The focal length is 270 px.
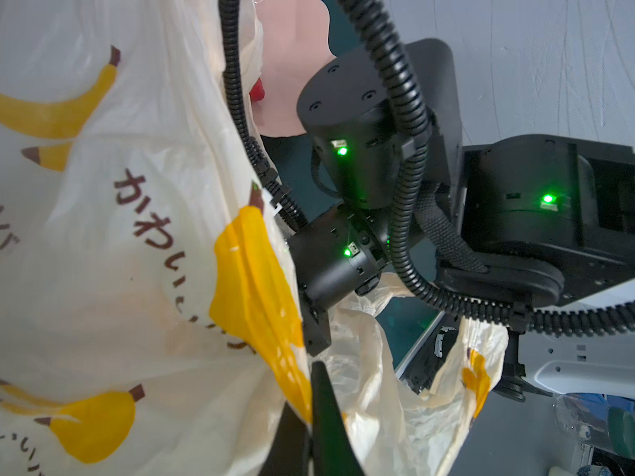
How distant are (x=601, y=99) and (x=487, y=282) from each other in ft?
1.62

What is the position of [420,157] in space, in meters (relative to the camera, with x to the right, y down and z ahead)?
(0.042, -0.031, 0.110)

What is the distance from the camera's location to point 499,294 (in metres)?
0.14

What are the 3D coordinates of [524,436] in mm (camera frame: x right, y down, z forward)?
(417, 374, 555)

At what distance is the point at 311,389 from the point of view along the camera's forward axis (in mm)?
83

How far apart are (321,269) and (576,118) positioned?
53.1cm

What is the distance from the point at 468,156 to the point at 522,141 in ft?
0.09

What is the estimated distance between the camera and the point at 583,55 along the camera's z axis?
0.40m

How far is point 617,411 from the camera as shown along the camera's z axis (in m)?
0.55

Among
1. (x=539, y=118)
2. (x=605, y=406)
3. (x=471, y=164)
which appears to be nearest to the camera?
(x=471, y=164)

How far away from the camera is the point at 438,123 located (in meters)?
0.11

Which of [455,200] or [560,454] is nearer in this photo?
[455,200]

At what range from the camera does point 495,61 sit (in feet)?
1.56

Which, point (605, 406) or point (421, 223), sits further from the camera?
point (605, 406)

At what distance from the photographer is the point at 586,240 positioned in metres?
0.12

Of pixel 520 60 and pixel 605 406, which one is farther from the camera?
pixel 605 406

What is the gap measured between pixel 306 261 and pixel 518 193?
0.402ft

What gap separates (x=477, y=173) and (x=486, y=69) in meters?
0.47

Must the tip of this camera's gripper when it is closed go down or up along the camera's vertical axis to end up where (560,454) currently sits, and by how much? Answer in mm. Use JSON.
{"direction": "down", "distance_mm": 401}

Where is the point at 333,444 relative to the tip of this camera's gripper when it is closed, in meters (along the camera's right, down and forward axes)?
(0.007, -0.003, -0.030)

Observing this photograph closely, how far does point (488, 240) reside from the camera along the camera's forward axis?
13.7 centimetres

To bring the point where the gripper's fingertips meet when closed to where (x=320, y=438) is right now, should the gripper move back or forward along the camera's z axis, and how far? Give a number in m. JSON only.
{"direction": "back", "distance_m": 0.029}

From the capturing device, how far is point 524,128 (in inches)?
19.36

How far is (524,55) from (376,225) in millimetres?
491

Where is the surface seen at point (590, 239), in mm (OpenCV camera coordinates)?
(121, 1, 122)

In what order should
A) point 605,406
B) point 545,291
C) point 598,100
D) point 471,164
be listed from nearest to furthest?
point 545,291 < point 471,164 < point 598,100 < point 605,406

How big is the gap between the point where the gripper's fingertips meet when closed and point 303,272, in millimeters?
87
